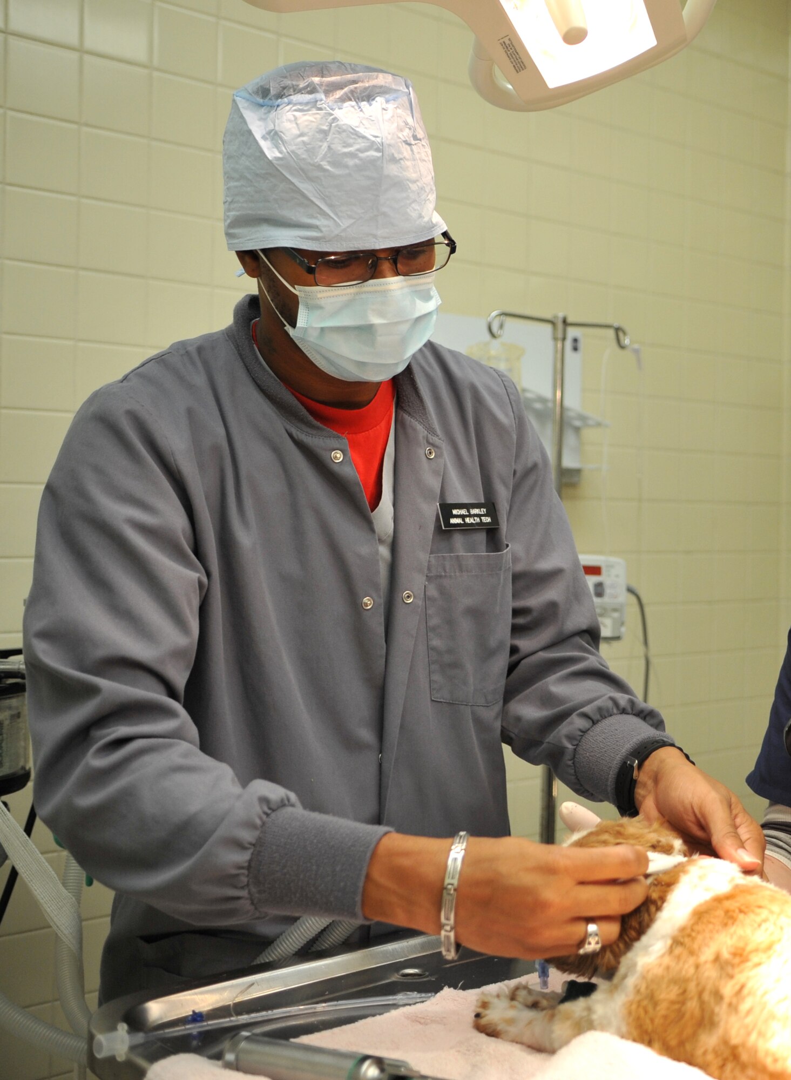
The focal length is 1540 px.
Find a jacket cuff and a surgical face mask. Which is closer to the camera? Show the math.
Jacket cuff: at (311, 864), depth ≈ 117.4 cm
Surgical face mask: at (362, 325), depth ≈ 147.6 cm
Depths: 117.4 < 147.6
Closer to the camera: jacket cuff
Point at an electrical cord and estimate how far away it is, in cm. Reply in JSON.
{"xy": [644, 638], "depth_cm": 307.5}
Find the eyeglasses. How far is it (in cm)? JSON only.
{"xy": [372, 260], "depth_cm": 148.0}
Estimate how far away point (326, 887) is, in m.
1.170
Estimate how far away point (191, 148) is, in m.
2.464
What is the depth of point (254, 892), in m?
1.185
